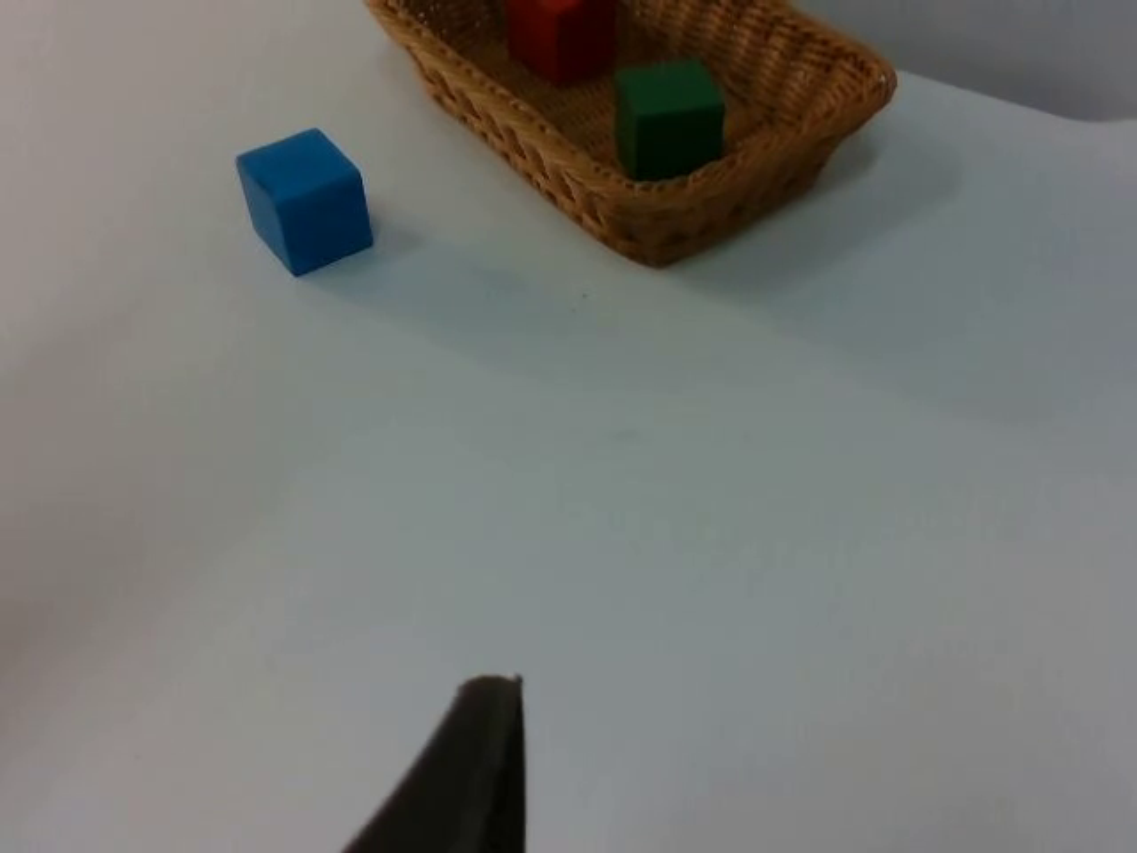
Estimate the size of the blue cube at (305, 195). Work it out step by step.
Actual size: about 6.8 cm
Endpoints: (285, 139), (329, 263)
Apparent size = sqrt((329 - 285)^2 + (263 - 139)^2) = 132 px
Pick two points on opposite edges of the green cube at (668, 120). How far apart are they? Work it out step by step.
Actual size: about 6.1 cm
Endpoints: (615, 120), (723, 120)
Apparent size = 723 - 615 = 108 px
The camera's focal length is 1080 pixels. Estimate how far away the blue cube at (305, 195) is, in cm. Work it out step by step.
Distance from the camera = focal length * actual size / apparent size = 1080 * 6.8 / 132 = 55.6 cm
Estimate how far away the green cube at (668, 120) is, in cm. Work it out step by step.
Distance from the camera = focal length * actual size / apparent size = 1080 * 6.1 / 108 = 61.0 cm
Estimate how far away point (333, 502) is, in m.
0.489
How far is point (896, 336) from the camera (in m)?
0.557
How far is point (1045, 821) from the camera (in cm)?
39.3
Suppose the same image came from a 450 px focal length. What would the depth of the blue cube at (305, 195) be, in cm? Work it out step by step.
Distance from the camera = focal length * actual size / apparent size = 450 * 6.8 / 132 = 23.2 cm
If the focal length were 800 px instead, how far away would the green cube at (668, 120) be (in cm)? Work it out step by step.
Distance from the camera = focal length * actual size / apparent size = 800 * 6.1 / 108 = 45.2 cm
